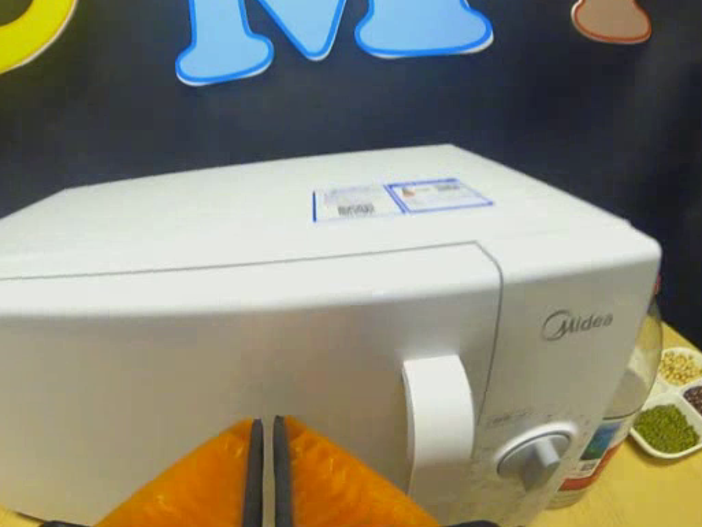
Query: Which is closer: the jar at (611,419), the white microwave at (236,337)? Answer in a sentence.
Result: In the depth comparison of the jar at (611,419) and the white microwave at (236,337), the closer one is the white microwave.
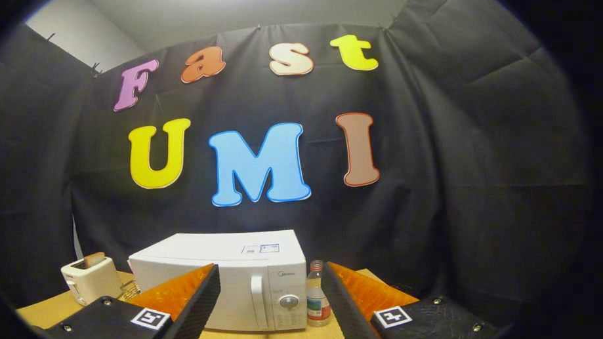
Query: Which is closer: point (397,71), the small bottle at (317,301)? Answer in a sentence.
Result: In the depth comparison of point (397,71) and the small bottle at (317,301), the closer one is the small bottle at (317,301).
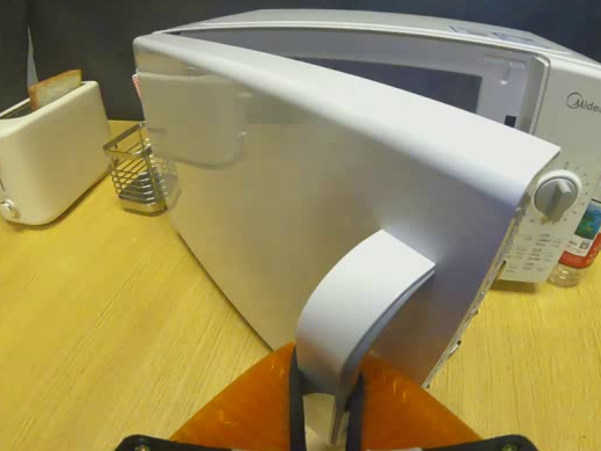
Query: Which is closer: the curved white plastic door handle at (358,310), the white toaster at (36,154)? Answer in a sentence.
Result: In the depth comparison of the curved white plastic door handle at (358,310) and the white toaster at (36,154), the closer one is the curved white plastic door handle.
